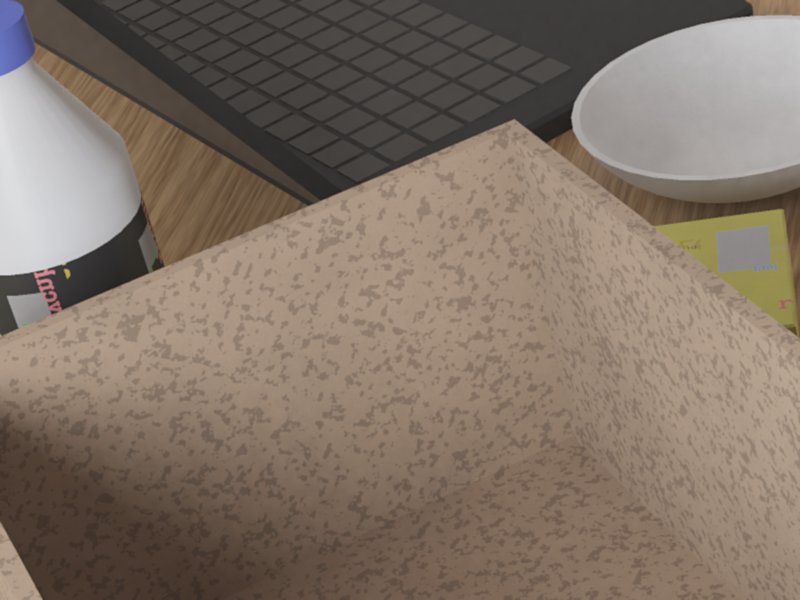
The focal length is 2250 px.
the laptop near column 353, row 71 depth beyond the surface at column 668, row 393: 337 millimetres.
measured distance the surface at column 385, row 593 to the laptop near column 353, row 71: 344 millimetres.
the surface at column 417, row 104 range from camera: 945 millimetres.
